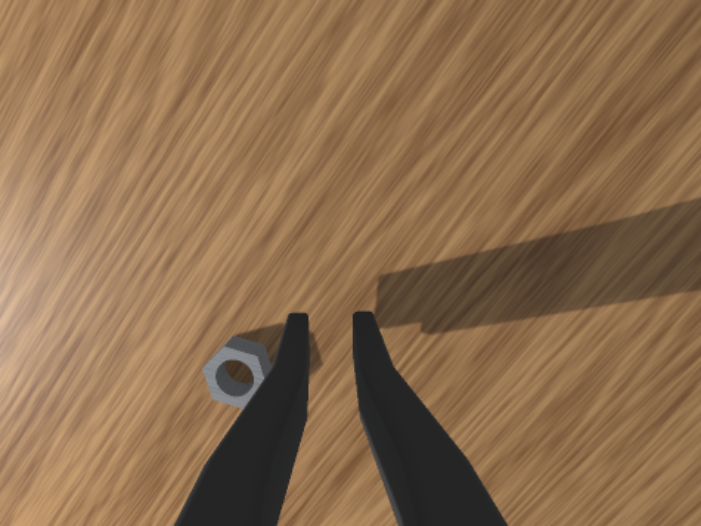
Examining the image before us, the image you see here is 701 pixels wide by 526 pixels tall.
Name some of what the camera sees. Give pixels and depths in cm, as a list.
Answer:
- nut [225,381]: 17.0 cm

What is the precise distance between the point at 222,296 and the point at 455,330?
64 millimetres

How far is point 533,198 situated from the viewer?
154 mm

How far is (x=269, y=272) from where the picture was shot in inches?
6.52

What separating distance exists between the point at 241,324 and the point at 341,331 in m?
0.028

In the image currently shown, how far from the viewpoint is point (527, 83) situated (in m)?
0.148

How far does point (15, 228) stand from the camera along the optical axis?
6.72 inches

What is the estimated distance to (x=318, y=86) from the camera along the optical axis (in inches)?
6.01

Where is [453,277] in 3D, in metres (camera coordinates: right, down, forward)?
(0.026, 0.004, 0.161)

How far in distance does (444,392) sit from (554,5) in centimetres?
10.0

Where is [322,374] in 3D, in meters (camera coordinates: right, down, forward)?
(-0.008, 0.031, 0.171)

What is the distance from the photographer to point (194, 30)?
0.500 ft

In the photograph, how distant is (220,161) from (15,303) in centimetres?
7.7

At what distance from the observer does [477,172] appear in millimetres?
154

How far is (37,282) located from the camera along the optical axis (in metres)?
0.174
